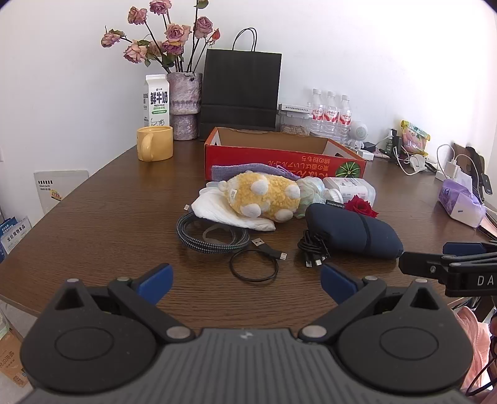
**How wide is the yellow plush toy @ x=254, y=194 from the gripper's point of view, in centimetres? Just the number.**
5.4

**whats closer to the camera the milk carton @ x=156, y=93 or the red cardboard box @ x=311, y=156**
red cardboard box

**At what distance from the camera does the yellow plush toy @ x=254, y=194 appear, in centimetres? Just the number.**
27.3

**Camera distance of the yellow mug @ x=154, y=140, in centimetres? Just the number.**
50.7

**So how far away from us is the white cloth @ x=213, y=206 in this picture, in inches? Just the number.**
10.8

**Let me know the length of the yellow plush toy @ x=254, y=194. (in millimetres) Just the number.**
106

